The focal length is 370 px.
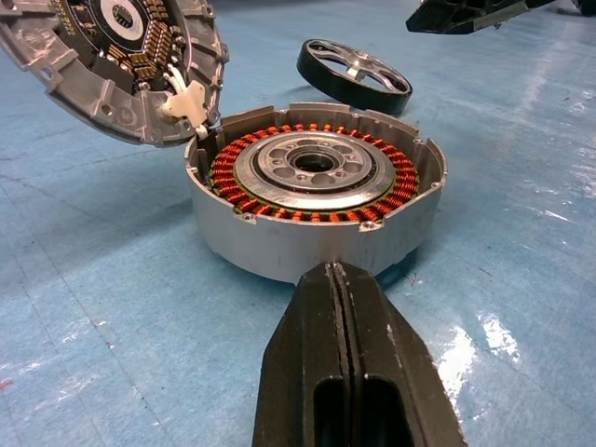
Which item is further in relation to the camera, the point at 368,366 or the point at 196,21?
the point at 196,21

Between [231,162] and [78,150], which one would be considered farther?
[78,150]

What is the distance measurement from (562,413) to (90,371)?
13.6 centimetres

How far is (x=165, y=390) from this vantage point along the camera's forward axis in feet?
0.33

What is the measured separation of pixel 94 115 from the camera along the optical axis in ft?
0.36

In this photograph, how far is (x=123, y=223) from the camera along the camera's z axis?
153 mm

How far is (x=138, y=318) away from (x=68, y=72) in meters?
0.08

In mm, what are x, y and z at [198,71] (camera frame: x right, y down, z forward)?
(-40, -65, 148)

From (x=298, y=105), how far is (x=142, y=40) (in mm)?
70

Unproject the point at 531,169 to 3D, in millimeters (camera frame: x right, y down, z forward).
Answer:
(140, -35, 215)

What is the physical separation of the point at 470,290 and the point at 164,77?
14.3 centimetres

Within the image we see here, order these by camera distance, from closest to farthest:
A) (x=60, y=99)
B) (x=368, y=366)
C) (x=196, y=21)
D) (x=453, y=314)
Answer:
(x=368, y=366)
(x=60, y=99)
(x=453, y=314)
(x=196, y=21)

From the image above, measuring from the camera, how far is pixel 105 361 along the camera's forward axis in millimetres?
107

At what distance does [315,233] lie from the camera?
0.326 ft

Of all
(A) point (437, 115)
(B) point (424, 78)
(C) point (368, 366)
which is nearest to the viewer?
(C) point (368, 366)

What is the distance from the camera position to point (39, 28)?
10.0 centimetres

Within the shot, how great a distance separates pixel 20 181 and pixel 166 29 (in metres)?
0.10

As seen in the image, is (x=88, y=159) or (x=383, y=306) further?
(x=88, y=159)

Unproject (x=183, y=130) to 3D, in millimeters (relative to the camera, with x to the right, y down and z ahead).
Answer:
(-43, -37, 138)

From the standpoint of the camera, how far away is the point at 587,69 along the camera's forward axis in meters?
0.39

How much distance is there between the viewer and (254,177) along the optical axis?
13.3cm

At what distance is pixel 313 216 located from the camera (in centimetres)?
11.9

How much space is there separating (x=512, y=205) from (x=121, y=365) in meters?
0.19
